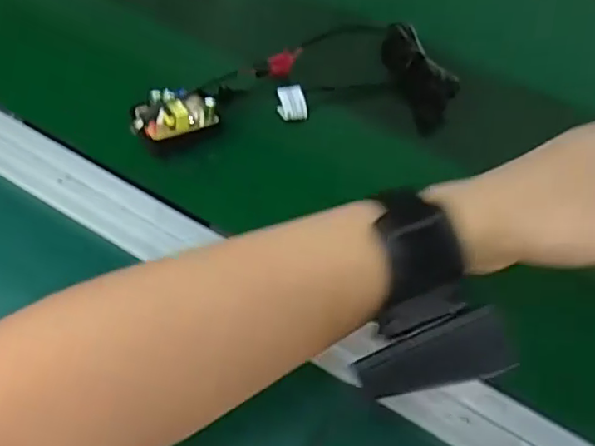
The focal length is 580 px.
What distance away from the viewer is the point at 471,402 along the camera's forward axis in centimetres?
33.1

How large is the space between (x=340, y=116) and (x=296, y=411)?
0.738ft

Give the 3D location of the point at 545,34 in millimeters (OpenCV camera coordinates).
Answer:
(262, -198, 608)

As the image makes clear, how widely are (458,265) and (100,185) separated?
267 mm

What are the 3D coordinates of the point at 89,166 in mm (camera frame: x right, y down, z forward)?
(-149, -41, 414)

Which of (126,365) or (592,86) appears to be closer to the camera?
(126,365)

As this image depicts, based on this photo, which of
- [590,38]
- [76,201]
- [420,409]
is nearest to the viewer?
[420,409]

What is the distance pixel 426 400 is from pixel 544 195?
141 millimetres

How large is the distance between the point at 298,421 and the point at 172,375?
0.422ft

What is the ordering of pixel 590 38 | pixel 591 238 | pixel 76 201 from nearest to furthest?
pixel 591 238
pixel 76 201
pixel 590 38

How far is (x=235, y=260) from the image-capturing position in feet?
0.78

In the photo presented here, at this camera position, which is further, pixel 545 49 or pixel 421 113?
pixel 545 49

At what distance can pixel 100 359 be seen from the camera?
0.678 feet

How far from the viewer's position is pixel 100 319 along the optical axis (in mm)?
207

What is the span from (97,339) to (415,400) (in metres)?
0.20

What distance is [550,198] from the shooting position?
25.4 cm

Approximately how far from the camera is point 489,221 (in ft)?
0.80

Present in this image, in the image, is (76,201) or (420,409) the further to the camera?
(76,201)

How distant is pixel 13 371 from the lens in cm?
19.3

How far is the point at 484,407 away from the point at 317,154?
0.22m

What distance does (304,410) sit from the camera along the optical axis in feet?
1.10

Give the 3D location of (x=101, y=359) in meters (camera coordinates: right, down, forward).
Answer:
(-0.070, 0.049, 0.207)

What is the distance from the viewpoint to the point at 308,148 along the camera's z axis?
45.5 cm
